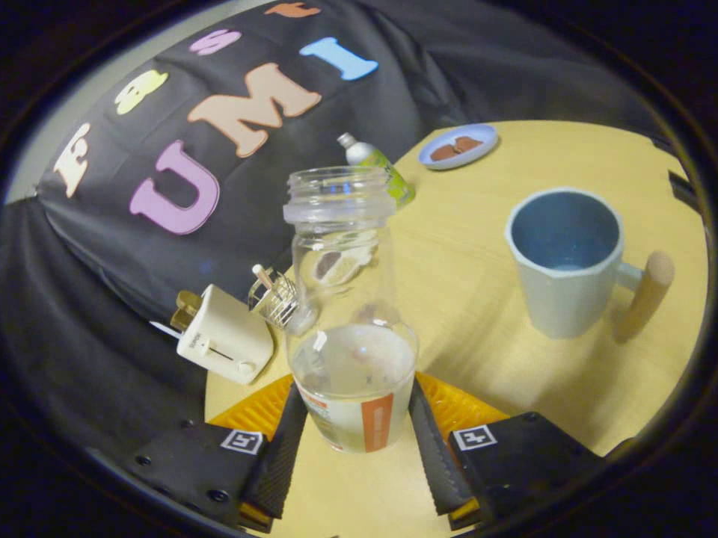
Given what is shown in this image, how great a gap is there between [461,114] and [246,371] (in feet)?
3.73

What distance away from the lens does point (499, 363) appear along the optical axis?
168 millimetres

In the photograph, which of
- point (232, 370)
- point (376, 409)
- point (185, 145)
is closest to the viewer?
point (376, 409)

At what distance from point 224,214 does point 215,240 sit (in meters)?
0.10

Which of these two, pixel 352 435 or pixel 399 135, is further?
pixel 399 135

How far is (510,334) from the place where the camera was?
0.588 ft

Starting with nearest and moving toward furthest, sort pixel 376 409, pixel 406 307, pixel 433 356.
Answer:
pixel 376 409
pixel 433 356
pixel 406 307

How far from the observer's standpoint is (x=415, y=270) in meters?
0.31

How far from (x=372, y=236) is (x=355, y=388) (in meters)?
0.07

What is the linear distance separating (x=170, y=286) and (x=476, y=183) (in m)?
0.94

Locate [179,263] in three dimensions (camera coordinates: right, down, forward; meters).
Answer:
(-0.590, -0.028, 0.653)

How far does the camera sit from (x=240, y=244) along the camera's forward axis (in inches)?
27.91

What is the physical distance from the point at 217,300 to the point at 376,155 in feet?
1.32

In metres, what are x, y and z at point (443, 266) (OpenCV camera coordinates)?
(0.104, -0.004, 0.287)

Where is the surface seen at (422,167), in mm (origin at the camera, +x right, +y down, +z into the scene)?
(155, -289, 545)

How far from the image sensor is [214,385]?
0.50 m

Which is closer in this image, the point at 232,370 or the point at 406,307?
the point at 406,307

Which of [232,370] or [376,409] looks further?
[232,370]

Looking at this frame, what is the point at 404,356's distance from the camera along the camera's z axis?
0.10 m

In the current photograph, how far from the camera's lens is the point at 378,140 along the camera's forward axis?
0.71 meters

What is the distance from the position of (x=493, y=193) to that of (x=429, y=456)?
15.00 inches

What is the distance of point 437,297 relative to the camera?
0.853ft

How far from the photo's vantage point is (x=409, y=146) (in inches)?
29.04
